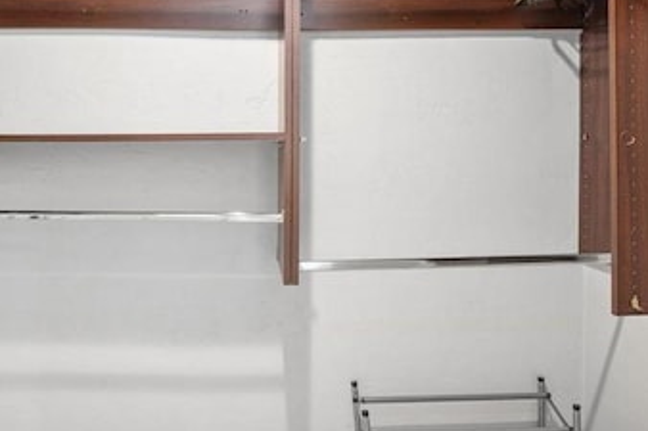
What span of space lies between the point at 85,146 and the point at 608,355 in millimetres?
1722

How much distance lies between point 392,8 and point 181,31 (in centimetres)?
67

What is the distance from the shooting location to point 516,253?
85.4 inches

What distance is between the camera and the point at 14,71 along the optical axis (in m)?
1.89

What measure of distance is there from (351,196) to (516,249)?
558mm

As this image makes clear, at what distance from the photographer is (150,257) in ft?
6.65

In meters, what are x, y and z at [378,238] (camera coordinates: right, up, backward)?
(0.17, -0.07, -2.11)

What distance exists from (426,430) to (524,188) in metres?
0.82

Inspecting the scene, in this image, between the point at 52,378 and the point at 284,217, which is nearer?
the point at 284,217

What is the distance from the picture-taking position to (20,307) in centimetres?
200

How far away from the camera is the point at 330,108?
2.03 m

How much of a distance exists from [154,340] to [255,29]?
104 centimetres

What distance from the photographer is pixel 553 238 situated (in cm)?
217

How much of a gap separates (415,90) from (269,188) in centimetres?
56

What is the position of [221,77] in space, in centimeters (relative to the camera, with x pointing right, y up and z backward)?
(-33, 44, -197)

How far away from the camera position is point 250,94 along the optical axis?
1.99 metres

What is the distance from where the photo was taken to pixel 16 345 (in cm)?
202

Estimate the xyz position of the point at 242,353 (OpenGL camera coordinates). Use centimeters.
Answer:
(-27, -44, -210)

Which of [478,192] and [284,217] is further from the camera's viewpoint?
[478,192]

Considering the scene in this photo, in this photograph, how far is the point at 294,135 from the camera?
1.66 m
